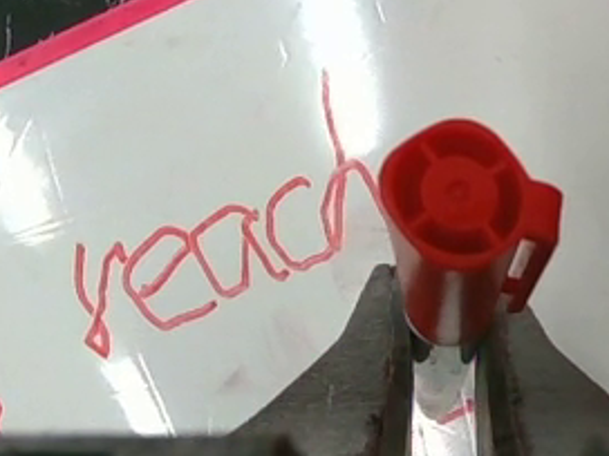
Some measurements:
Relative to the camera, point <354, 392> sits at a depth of 0.093 meters.
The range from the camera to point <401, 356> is 0.105 meters.
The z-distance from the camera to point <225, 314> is 0.236 meters.
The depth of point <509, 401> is 0.088 meters.
